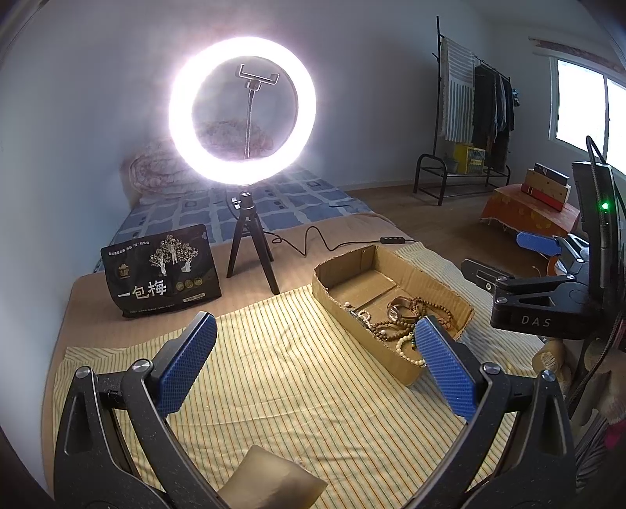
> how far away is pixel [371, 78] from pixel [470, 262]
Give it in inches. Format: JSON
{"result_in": 79.6}
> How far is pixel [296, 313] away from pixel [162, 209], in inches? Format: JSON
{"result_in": 33.6}
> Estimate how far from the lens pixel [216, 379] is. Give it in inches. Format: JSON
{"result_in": 11.9}
